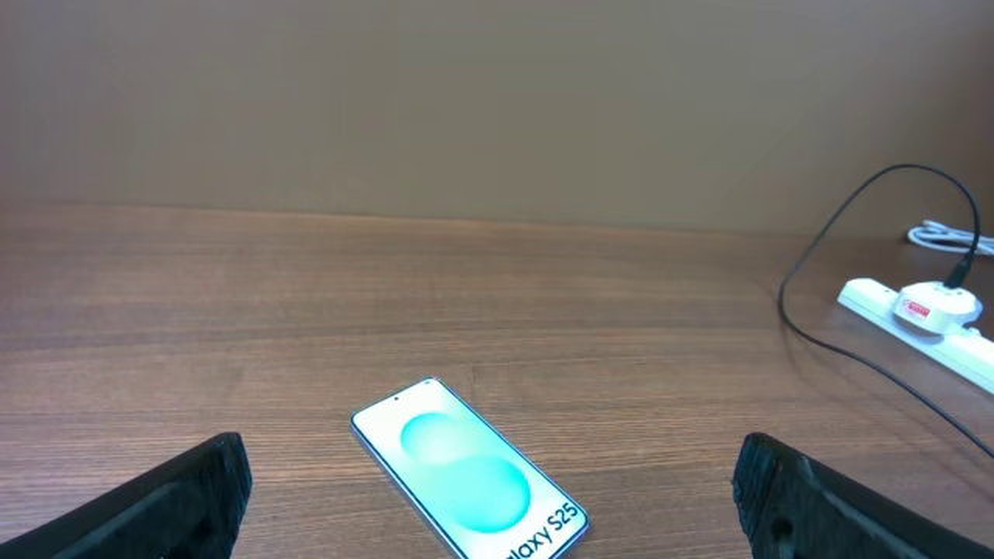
Input: Is the phone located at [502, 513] inside 30 cm of the manipulator's finger tips? True or false?
Output: True.
